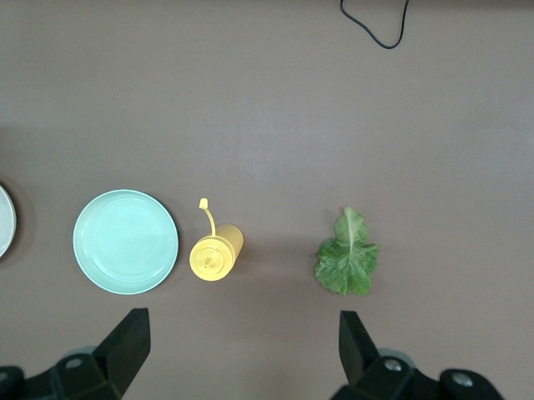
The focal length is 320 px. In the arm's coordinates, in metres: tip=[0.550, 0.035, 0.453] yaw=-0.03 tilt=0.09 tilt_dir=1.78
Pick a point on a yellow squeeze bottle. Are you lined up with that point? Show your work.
Yellow squeeze bottle: at (214, 254)
Where the gripper would land: (266, 225)
Gap right in the image ≈ -0.069 m
Gap up in the image ≈ -0.021 m
Image right, in the arm's axes = (cos(yaw), sin(yaw)) = (cos(-0.03), sin(-0.03)) = (1.000, -0.030)
Image up, in the arm's axes = (-sin(yaw), cos(yaw)) = (0.030, 1.000)
Move = gap right × image right + gap up × image up = -0.069 × (1.000, -0.030) + (-0.021) × (0.030, 1.000) = (-0.070, -0.019) m
Target = tip + move = (0.550, 0.035) + (-0.070, -0.019) = (0.480, 0.016) m
Length of the move = √((-0.070)² + (-0.019)²) = 0.073 m
Lined up (within 0.02 m)? 0.073 ≥ 0.02, so no
